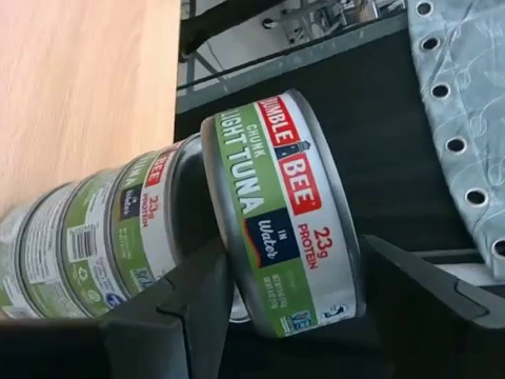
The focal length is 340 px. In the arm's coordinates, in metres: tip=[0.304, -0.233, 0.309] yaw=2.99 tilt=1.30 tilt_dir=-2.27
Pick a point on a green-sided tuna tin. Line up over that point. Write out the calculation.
Green-sided tuna tin: pixel (281, 211)
Spot straight below the gripper: (2, 314)
Error right in the image ≈ -0.023 m, after correcting for the viewing angle (in raw pixels, the point is right of the landing spot)
Error up in the image ≈ 0.000 m
Image right, in the arm's axes = (cos(yaw), sin(yaw)) = (cos(2.99), sin(2.99)) = (-0.989, 0.151)
Image up, in the arm's axes = (-sin(yaw), cos(yaw)) = (-0.151, -0.989)
Move = error right × image right + error up × image up = -0.023 × (-0.989, 0.151) + 0.000 × (-0.151, -0.989) = (0.023, -0.003) m
Target = tip + move = (0.304, -0.233) + (0.023, -0.003) = (0.327, -0.236) m
Length of the move = √(0.023² + (-0.003)²) = 0.023 m
Lined up to begin with (within 0.02 m)? 0.023 ≥ 0.02, so no
